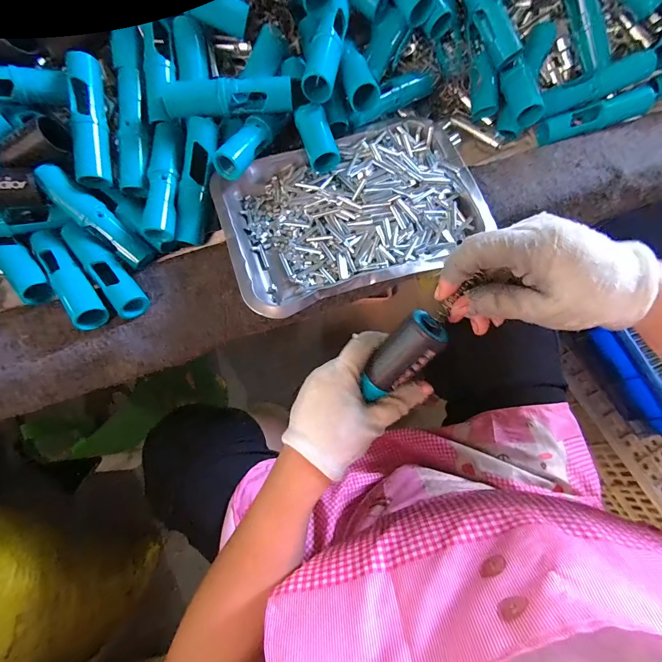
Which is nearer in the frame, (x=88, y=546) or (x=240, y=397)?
(x=88, y=546)

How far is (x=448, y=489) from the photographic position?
0.41m

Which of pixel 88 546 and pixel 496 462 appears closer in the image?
pixel 496 462

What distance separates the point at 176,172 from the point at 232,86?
0.320 ft

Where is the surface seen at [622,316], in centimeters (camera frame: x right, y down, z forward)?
(17.1, -0.9, 20.6)

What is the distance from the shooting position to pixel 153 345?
0.35m

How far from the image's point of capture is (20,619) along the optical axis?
0.51 metres

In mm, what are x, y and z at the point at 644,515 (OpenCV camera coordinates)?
(561, 330, 626)

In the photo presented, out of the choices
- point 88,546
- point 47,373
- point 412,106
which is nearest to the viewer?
point 47,373

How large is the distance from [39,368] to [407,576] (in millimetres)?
369

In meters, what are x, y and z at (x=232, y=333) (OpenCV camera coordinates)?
(-0.104, 0.003, 0.372)

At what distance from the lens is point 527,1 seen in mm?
423

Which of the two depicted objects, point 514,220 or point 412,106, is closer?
point 514,220

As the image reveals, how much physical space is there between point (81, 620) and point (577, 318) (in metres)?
0.86

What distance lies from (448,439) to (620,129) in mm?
433

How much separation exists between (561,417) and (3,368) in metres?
0.62

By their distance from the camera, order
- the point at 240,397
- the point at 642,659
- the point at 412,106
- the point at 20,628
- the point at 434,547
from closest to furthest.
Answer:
the point at 642,659 → the point at 434,547 → the point at 412,106 → the point at 20,628 → the point at 240,397

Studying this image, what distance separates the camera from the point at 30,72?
1.108 feet

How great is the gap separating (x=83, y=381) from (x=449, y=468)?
444mm

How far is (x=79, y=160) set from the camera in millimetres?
332

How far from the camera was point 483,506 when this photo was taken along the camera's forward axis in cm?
25.7

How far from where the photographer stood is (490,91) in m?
0.40

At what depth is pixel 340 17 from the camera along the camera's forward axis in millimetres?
354
